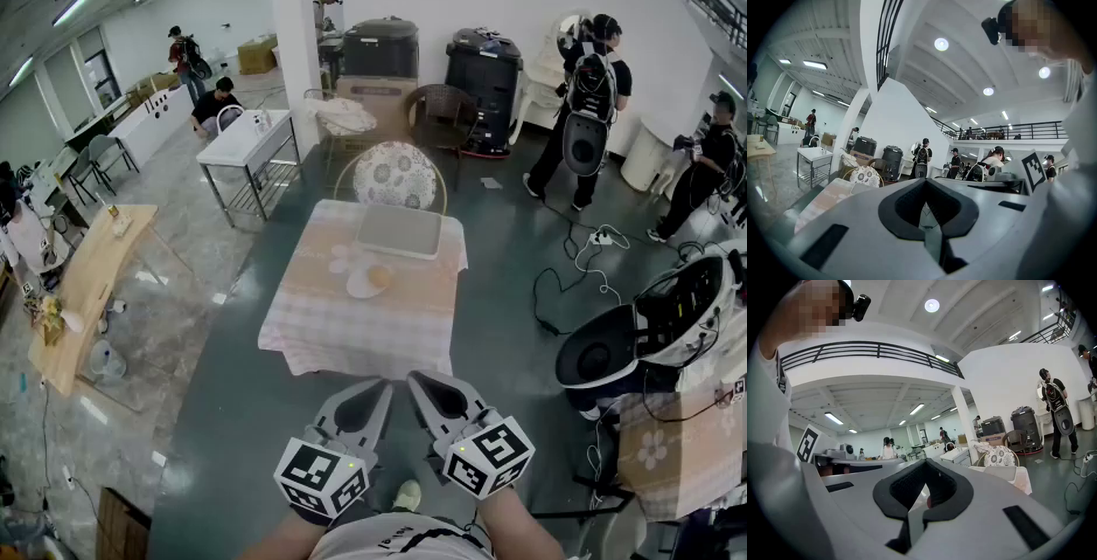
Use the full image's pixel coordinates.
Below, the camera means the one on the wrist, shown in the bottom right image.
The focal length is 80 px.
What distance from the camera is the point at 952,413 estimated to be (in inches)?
233.30

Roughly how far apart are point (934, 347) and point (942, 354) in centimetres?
74.5

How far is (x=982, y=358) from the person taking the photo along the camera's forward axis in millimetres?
2213

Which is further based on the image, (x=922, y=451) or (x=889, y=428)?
(x=889, y=428)

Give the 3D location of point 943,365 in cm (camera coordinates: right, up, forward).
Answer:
(75.1, 206.4, 286.5)

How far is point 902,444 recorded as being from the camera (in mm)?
5493

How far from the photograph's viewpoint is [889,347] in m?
1.679

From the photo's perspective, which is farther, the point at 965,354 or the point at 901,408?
the point at 965,354

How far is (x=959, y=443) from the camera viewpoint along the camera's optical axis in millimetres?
5419

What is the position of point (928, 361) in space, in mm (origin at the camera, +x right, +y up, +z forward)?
(124, 1839, 2316)

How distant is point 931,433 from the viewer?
18.153 ft

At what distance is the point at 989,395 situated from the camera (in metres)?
2.293

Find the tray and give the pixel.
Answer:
(1004,471)

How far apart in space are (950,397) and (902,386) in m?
2.627

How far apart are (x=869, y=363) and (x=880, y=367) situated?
0.782 feet

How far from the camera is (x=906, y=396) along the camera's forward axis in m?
2.841

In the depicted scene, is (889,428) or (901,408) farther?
(889,428)

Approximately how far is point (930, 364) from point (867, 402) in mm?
2305
